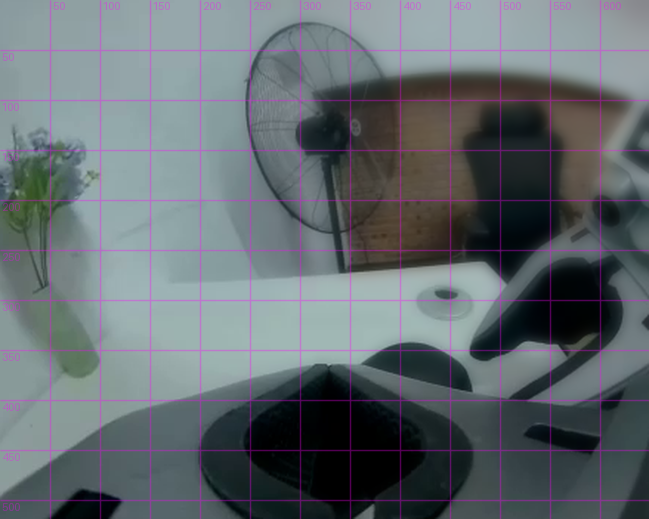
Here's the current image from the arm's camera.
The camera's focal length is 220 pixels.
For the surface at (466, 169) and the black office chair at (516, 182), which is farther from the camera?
The surface at (466, 169)
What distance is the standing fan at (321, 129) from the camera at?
73.1cm
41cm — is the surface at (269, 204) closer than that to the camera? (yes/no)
No
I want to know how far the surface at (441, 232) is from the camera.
165.5cm
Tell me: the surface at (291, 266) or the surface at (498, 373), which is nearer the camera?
The surface at (498, 373)
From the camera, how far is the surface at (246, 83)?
75.0cm
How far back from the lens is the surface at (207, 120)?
55.5cm
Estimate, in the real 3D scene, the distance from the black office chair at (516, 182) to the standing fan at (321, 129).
93.7cm
